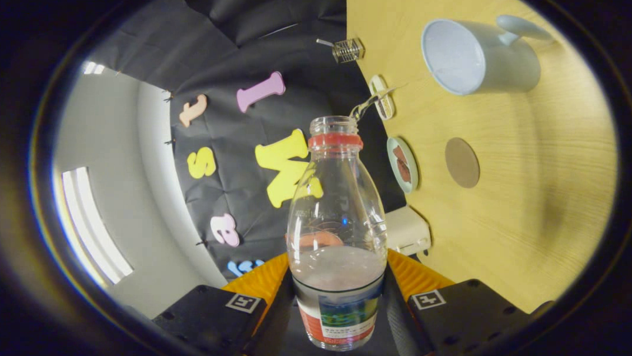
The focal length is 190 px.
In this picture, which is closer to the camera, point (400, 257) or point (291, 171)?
point (400, 257)

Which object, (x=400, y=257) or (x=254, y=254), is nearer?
(x=400, y=257)

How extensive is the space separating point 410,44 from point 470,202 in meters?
0.335

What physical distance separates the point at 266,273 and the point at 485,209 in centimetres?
30.5

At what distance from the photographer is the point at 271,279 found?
0.325ft

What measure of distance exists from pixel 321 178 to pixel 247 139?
37.53 inches

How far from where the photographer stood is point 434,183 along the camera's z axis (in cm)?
39.6

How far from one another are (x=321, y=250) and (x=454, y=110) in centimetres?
27.9

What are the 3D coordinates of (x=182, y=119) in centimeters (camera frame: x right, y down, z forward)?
(-96.4, -46.3, 106.5)

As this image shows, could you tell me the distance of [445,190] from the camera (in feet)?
1.117

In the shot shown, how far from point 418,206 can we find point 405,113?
367 millimetres

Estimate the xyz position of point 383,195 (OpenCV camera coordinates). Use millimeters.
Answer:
(288, 89, 794)

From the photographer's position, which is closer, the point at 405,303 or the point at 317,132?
the point at 405,303

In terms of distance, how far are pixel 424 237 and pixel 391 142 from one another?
14.41 inches

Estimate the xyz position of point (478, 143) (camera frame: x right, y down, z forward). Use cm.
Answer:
(21.6, -5.3, 18.5)

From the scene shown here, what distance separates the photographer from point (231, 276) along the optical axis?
116.8cm

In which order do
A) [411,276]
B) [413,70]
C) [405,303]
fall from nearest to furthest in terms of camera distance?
1. [405,303]
2. [411,276]
3. [413,70]

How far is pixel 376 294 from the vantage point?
94 millimetres

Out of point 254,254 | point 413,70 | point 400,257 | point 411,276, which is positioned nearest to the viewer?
point 411,276

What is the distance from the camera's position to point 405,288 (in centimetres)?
7.7

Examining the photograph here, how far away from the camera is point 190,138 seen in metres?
1.073

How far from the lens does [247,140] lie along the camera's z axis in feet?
3.120

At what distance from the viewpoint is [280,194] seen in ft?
3.092
